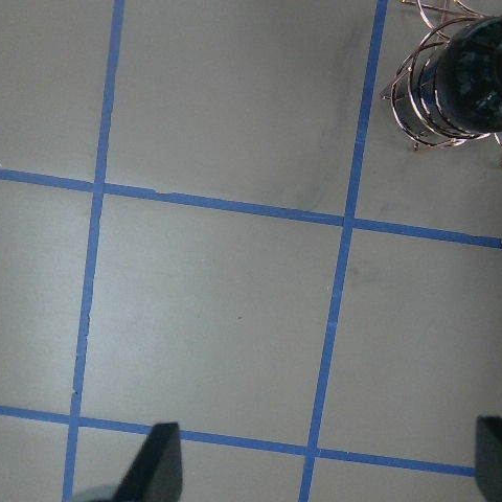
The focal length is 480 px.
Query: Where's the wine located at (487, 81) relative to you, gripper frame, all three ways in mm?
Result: right by 107, up by 148 and forward by 142
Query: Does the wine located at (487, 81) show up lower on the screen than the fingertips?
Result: no
